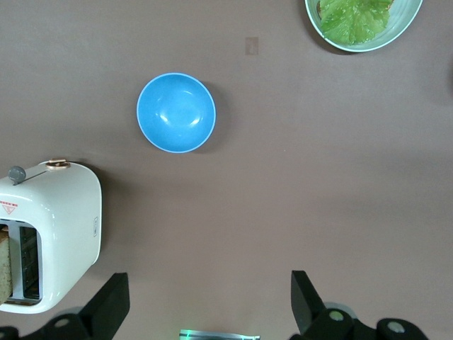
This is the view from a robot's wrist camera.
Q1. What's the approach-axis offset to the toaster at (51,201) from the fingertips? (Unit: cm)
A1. Looks like 24.5 cm.

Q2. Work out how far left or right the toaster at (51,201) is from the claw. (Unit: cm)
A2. From here, 25.7 cm left.

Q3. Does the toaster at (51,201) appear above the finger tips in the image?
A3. Yes.

